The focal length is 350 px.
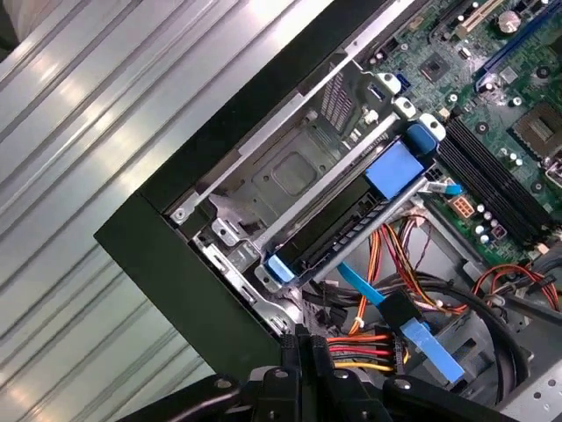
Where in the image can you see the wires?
[369, 347]

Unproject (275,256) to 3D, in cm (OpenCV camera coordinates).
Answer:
(-0.3, 2.2, 19.1)

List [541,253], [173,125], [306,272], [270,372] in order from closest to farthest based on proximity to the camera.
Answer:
[270,372] < [306,272] < [541,253] < [173,125]

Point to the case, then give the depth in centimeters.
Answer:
(176, 264), 18.2 centimeters

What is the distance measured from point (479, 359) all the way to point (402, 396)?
29.2 cm

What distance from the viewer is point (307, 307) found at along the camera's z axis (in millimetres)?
292

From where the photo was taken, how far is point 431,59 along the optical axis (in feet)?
1.069

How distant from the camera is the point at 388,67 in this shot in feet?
1.078

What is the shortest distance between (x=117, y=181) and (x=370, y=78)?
28.5 cm

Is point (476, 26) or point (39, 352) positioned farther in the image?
point (39, 352)

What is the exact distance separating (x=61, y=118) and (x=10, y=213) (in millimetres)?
117

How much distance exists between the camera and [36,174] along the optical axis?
0.369 meters

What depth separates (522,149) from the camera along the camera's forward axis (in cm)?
32.3

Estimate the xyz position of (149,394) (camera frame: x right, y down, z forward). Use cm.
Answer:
(-13.9, 18.9, 36.5)

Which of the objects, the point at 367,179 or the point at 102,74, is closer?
the point at 367,179

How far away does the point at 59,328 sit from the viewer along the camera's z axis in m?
0.371

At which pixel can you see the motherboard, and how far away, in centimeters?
(493, 131), 32.4 centimeters

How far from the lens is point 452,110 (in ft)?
1.001

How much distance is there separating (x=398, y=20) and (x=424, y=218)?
7.12 inches

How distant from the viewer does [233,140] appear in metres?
0.179
